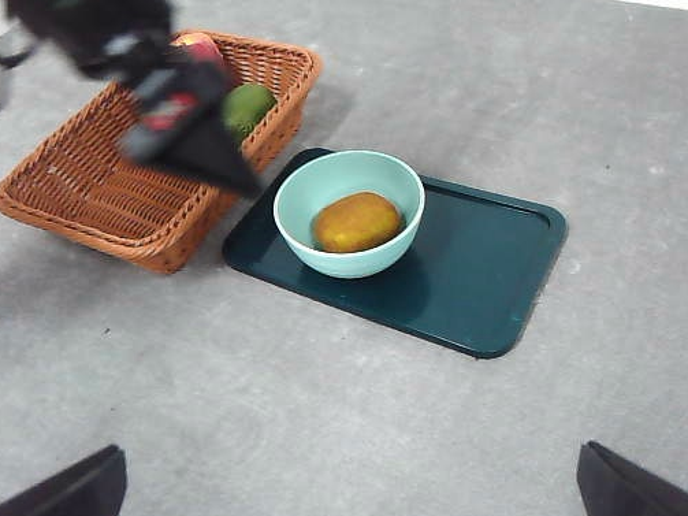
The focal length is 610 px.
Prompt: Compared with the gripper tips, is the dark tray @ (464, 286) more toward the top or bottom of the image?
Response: top

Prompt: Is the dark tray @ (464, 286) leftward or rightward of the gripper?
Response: right

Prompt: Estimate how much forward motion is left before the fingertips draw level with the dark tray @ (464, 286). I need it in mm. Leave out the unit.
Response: 363

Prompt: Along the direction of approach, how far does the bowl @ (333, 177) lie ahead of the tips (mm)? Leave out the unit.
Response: 428

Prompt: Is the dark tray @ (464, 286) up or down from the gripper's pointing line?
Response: down

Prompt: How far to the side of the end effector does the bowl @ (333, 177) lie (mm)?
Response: left: 16

